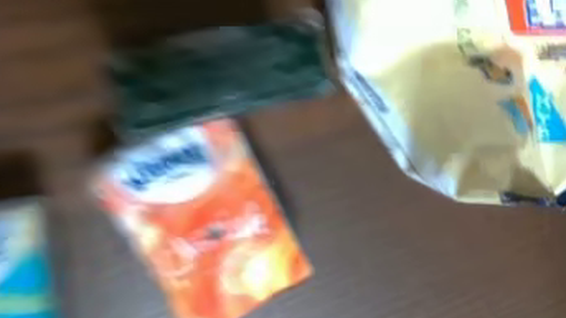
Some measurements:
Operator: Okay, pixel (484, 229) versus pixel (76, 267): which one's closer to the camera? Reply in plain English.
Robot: When pixel (484, 229) and pixel (76, 267) are compared by distance to the camera, the closer is pixel (76, 267).
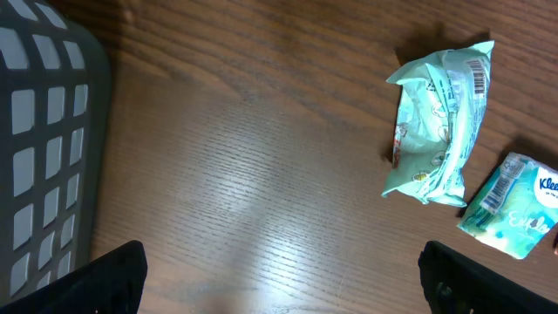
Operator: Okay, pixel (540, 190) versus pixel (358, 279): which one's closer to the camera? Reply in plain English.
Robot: When pixel (540, 190) and pixel (358, 279) are compared by distance to the camera, the closer is pixel (540, 190).
